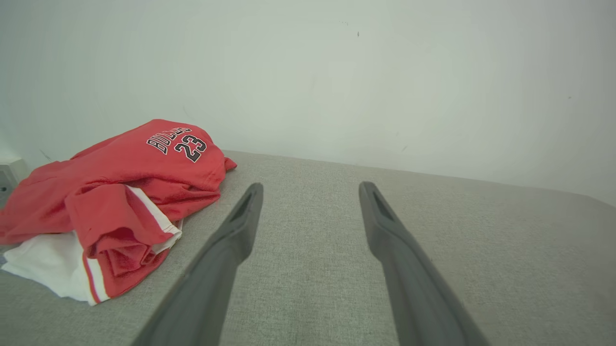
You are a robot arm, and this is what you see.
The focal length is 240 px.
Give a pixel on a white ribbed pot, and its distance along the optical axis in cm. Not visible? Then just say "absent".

absent

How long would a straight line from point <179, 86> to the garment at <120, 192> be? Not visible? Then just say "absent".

47 cm

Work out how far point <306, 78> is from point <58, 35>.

62 cm

